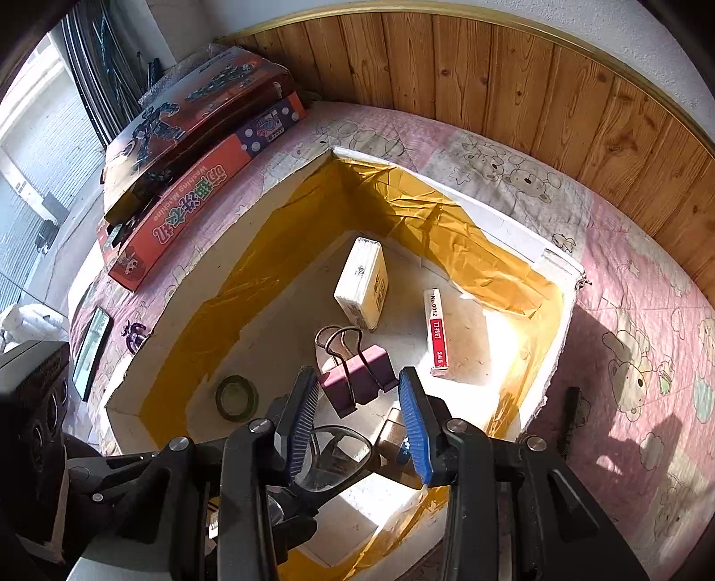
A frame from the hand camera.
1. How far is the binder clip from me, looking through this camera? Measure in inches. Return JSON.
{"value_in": 4.6}
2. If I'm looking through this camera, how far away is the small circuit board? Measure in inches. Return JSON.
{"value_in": null}
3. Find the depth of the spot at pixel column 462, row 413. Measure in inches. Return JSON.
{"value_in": 8.5}
